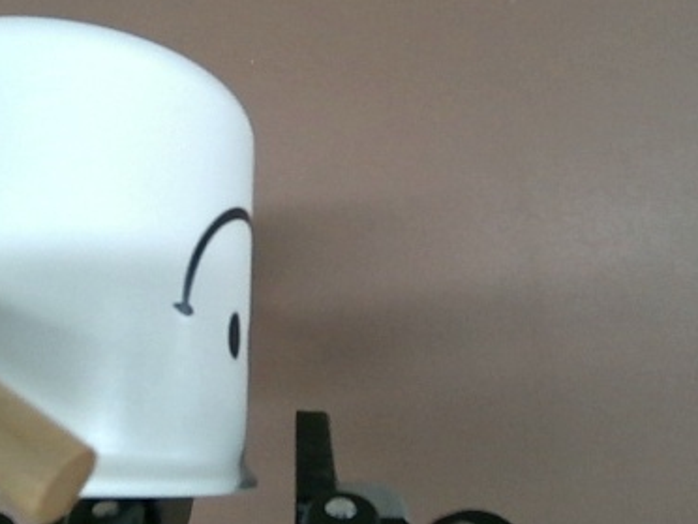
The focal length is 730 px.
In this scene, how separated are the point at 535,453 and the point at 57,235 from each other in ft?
1.29

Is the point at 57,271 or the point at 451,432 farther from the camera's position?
the point at 451,432

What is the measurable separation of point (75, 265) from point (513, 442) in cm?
38.1

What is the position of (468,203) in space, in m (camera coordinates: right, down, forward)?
(0.073, -0.037, 0.458)

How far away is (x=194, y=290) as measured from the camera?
0.13m

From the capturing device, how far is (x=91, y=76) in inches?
4.72

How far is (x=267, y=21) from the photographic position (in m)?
0.44

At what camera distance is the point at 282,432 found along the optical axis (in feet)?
1.38

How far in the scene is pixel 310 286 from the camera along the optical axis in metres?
0.43

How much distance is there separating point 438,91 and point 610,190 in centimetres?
12.9

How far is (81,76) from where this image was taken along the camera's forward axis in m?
0.12

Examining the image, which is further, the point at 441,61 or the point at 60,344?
the point at 441,61

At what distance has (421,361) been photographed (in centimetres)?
44.4

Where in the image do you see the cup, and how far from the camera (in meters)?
(36, 254), 0.112 meters

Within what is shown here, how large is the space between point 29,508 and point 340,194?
0.37 m

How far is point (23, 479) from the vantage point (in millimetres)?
82

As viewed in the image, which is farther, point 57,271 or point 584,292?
point 584,292

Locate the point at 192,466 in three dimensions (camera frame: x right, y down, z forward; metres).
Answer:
(-0.026, 0.034, 0.123)
